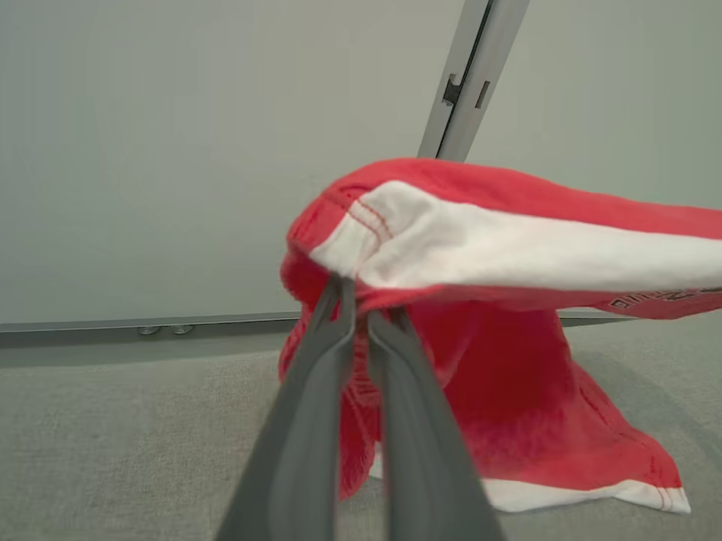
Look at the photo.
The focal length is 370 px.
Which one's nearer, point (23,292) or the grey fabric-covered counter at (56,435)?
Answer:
the grey fabric-covered counter at (56,435)
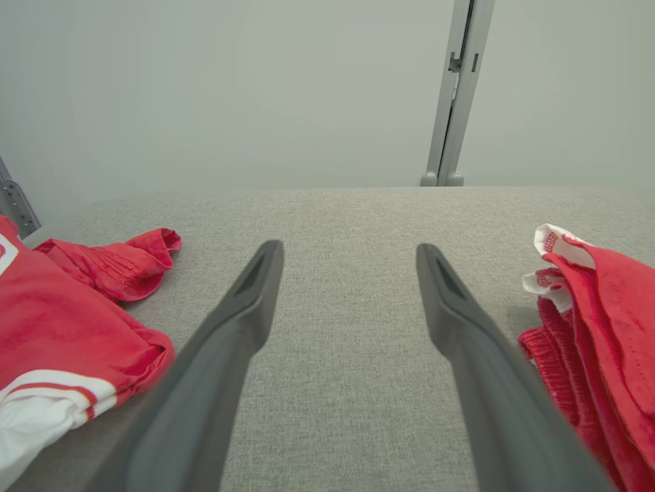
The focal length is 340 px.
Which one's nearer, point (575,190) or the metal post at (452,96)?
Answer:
point (575,190)
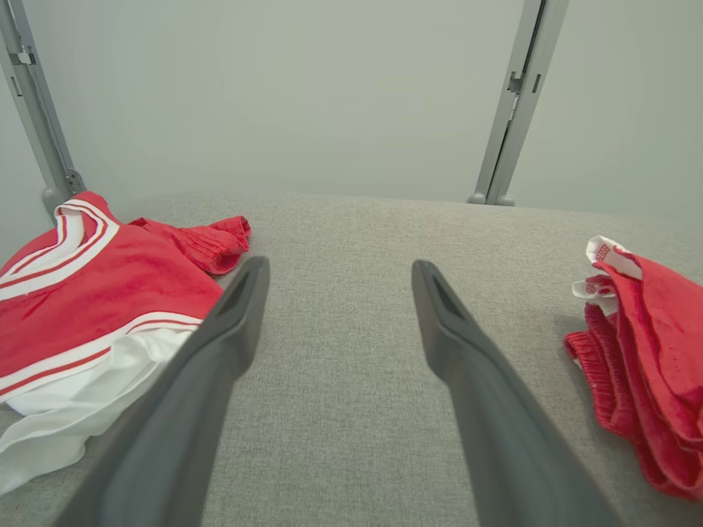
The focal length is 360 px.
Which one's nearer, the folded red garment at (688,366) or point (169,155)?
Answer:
the folded red garment at (688,366)
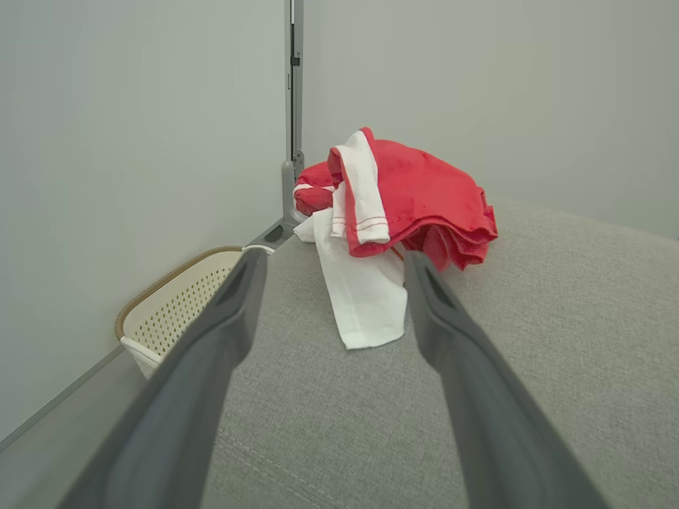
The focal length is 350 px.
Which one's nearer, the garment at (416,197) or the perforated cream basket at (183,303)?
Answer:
the garment
